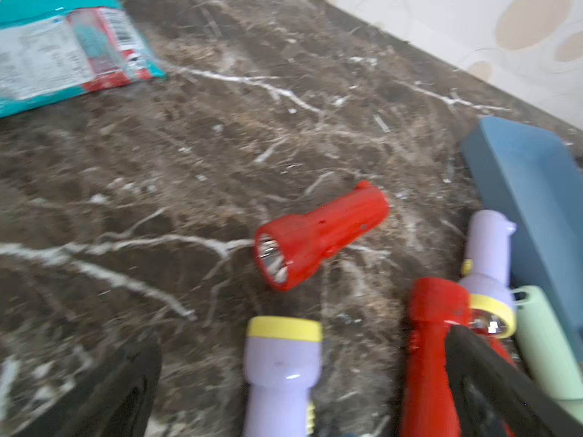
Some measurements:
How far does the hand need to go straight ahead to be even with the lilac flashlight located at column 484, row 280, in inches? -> 5.0 inches from the fingertips.
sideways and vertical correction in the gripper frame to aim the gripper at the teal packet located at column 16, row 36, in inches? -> Shift 7.8 inches to the left and 3.2 inches up.
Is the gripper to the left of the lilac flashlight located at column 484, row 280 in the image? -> Yes
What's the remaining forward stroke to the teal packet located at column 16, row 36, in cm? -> The teal packet located at column 16, row 36: 15.7 centimeters.
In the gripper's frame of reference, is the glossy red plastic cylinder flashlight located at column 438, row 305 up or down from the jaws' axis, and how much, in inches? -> Go 3.8 inches down.
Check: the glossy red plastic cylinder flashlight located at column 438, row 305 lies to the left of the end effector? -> No
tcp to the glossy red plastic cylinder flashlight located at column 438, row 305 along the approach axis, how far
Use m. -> Close to 0.096 meters.
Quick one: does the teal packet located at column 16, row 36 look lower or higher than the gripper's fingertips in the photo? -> In the photo, the teal packet located at column 16, row 36 appears higher than the gripper's fingertips.
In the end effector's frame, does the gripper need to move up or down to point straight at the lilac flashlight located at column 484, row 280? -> You'd move down.
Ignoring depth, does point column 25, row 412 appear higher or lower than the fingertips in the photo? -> Point column 25, row 412 is lower in the photo.
